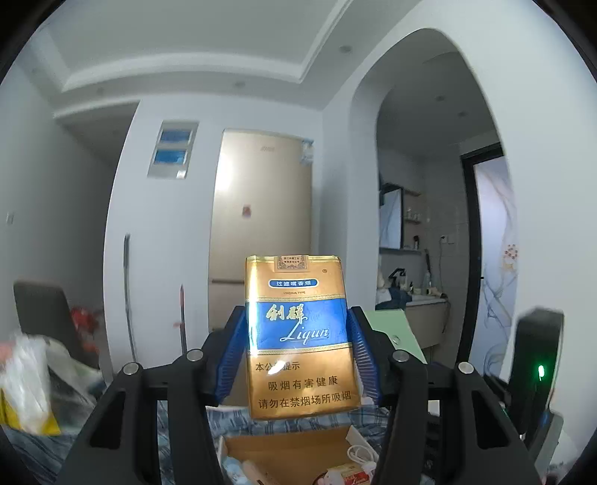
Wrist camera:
Question: Along the viewing direction, how far away is the cigarette pack near (300,337)?
Answer: Roughly 0.11m from the viewpoint.

Question: depth from camera for pixel (243,322)
Answer: 0.11m or so.

Question: Give the depth of pixel (168,76) relative to the camera.
Answer: It's about 1.21m away.

Question: What's the depth of pixel (249,118) in this frame?
Answer: 1.64m, roughly.

Question: Estimate the camera's range to pixel (471,252).
Answer: Pixel (471,252) sits about 1.61m away.

